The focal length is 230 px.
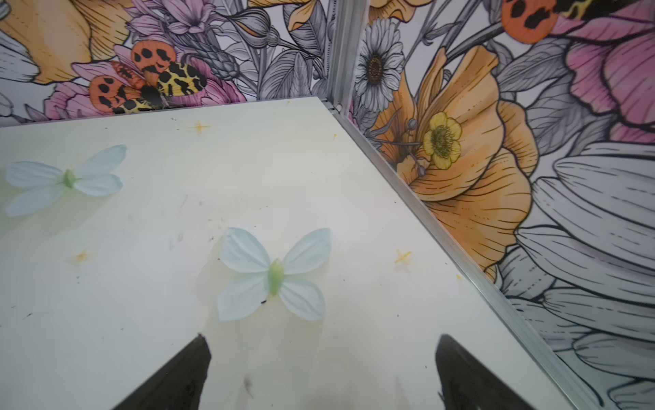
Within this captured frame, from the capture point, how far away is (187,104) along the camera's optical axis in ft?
1.276

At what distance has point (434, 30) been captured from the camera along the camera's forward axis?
267 millimetres

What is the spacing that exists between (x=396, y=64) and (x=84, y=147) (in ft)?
1.367

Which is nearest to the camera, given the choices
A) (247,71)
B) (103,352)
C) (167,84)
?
(103,352)

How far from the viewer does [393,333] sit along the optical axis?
18.5 centimetres

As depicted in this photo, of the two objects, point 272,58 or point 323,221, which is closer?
point 323,221

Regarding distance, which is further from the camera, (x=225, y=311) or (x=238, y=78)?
(x=238, y=78)

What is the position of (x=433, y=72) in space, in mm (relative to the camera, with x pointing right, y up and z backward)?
(138, 162, -282)

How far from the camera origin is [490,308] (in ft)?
0.687

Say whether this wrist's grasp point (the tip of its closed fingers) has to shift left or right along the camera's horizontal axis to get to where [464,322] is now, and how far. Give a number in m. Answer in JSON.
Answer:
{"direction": "right", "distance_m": 0.122}

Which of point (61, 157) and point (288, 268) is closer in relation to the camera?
point (288, 268)

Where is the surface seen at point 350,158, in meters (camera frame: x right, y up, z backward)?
(0.040, 0.071, -0.316)

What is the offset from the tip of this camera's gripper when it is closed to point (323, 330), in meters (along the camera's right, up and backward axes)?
(0.001, -0.035, -0.085)

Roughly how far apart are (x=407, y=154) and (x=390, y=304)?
0.767ft

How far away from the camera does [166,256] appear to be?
203mm

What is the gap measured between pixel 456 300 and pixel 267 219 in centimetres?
19.4

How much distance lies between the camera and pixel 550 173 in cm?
20.1

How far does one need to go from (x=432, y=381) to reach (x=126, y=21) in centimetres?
49.4

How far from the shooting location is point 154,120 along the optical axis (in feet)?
1.041

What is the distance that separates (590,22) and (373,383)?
0.279m

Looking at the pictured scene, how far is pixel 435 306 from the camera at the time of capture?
203 millimetres

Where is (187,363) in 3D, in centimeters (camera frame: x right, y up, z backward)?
(-4.6, -4.8, -7.9)

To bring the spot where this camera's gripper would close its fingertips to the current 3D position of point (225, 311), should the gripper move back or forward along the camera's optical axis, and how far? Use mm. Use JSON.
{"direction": "forward", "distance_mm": 86}

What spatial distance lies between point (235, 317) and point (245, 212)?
10.0 cm

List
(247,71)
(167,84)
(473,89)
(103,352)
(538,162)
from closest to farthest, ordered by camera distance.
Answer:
(103,352) → (538,162) → (473,89) → (167,84) → (247,71)

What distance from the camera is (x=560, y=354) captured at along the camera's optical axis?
23.0 centimetres

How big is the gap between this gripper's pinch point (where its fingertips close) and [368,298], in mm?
113
